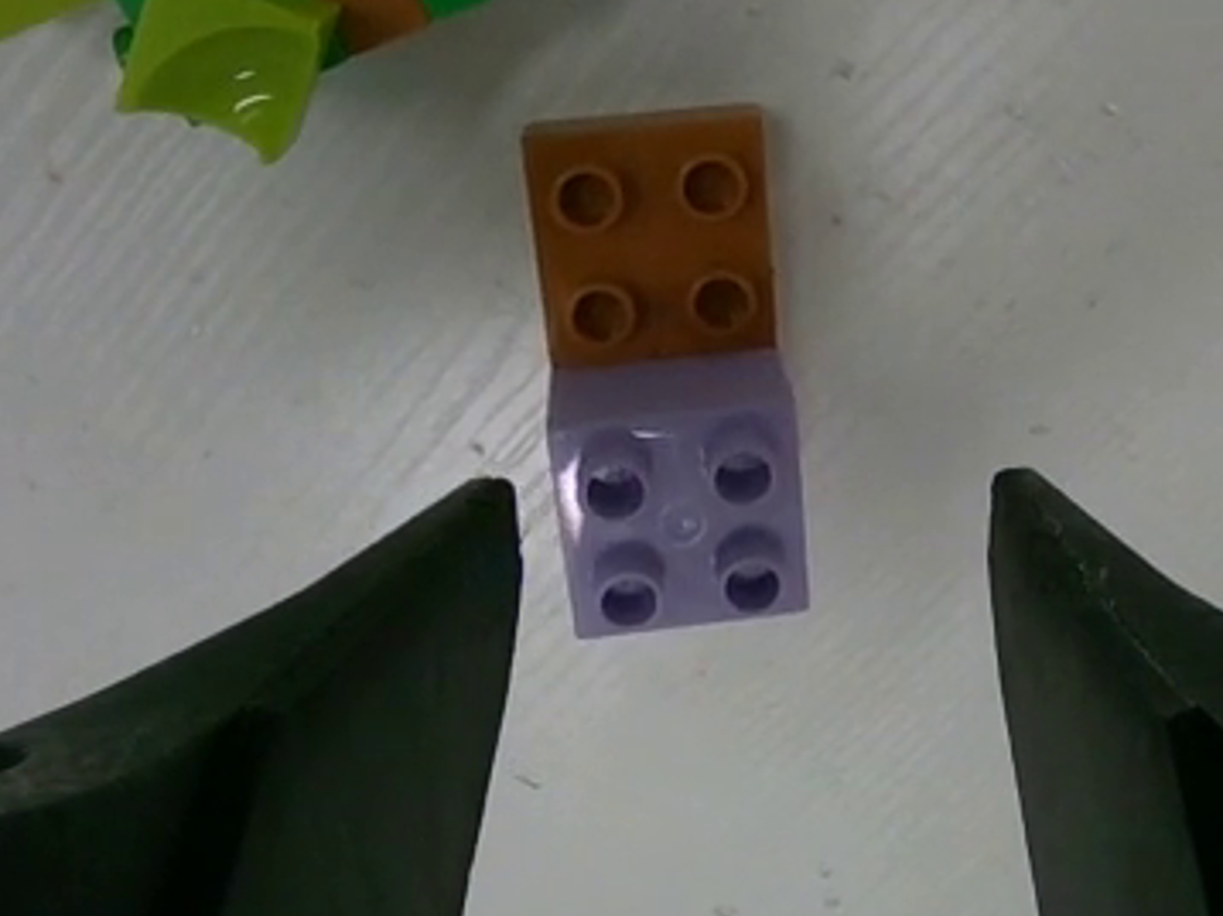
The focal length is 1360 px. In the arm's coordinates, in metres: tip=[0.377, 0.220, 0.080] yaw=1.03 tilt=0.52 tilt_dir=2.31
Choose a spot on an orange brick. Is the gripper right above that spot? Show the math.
Orange brick: pixel (661, 234)
Going straight down, the gripper lands at: (727, 414)
Error right in the image ≈ -0.005 m
Error up in the image ≈ 0.019 m
Image right, in the arm's axes = (cos(yaw), sin(yaw)) = (cos(1.03), sin(1.03)) = (0.515, 0.857)
Image up, in the arm's axes = (-sin(yaw), cos(yaw)) = (-0.857, 0.515)
Move = error right · image right + error up · image up = -0.005 · (0.515, 0.857) + 0.019 · (-0.857, 0.515) = (-0.019, 0.006) m
Target = tip + move = (0.377, 0.220) + (-0.019, 0.006) = (0.358, 0.226) m
Distance to move = √((-0.019)² + 0.006²) = 0.01992 m
Lined up (within 0.02 m)? 0.01992 < 0.02, so yes
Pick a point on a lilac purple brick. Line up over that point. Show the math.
Lilac purple brick: pixel (684, 504)
Going straight down, the gripper lands at: (727, 414)
Error right in the image ≈ -0.006 m
Error up in the image ≈ -0.012 m
Image right, in the arm's axes = (cos(yaw), sin(yaw)) = (cos(1.03), sin(1.03)) = (0.515, 0.857)
Image up, in the arm's axes = (-sin(yaw), cos(yaw)) = (-0.857, 0.515)
Move = error right · image right + error up · image up = -0.006 · (0.515, 0.857) + (-0.012) · (-0.857, 0.515) = (0.007, -0.011) m
Target = tip + move = (0.377, 0.220) + (0.007, -0.011) = (0.384, 0.209) m
Distance to move = √(0.007² + (-0.011)²) = 0.013 m
Lined up before moving (within 0.02 m)? 0.013 < 0.02, so yes
